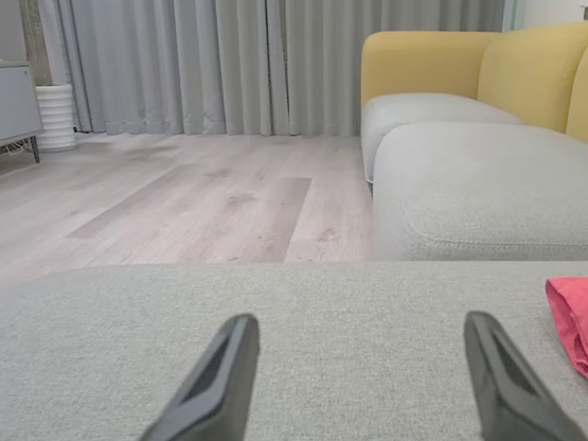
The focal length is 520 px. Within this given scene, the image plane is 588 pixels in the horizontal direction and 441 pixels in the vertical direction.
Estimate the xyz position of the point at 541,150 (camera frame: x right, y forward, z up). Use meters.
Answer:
(0.526, 1.066, 0.153)

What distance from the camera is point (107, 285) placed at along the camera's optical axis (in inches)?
18.08

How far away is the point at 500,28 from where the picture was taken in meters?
3.46

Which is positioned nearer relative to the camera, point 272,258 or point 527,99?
point 272,258

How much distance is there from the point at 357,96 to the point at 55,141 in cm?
193.2

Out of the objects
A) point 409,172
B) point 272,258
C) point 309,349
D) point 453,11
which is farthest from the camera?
point 453,11

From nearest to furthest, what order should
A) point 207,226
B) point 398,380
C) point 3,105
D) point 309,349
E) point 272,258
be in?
1. point 398,380
2. point 309,349
3. point 272,258
4. point 207,226
5. point 3,105

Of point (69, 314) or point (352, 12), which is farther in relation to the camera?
point (352, 12)

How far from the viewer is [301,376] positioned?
291mm

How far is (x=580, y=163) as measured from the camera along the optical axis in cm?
94.0

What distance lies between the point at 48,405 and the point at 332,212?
1.68 metres

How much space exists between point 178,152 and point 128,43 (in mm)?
1095

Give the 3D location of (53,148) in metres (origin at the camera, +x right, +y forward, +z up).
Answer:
(-1.401, 3.283, 0.409)

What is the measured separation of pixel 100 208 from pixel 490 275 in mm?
1894

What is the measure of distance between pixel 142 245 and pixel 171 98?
8.043ft

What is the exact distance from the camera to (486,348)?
88 mm

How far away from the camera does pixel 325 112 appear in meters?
3.77

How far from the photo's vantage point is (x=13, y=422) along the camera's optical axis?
279 mm

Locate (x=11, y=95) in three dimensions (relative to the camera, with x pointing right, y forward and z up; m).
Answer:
(-1.345, 2.716, 0.587)

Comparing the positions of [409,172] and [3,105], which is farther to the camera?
[3,105]

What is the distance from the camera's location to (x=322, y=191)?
7.408ft

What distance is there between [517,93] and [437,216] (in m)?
1.60

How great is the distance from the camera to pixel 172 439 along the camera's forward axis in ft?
0.23
